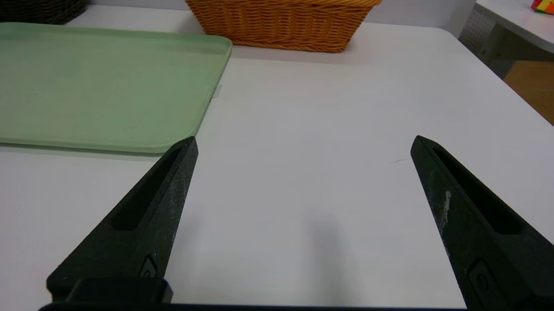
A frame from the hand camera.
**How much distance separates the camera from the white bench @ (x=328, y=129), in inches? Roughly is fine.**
About 12in

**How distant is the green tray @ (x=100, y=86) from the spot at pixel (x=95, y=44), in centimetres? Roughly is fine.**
About 13cm

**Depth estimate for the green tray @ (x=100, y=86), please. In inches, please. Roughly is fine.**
About 13in

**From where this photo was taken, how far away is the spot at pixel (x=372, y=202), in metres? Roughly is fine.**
About 0.23m

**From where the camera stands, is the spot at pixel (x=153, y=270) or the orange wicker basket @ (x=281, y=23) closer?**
The spot at pixel (x=153, y=270)

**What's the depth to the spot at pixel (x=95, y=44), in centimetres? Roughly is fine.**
About 42cm

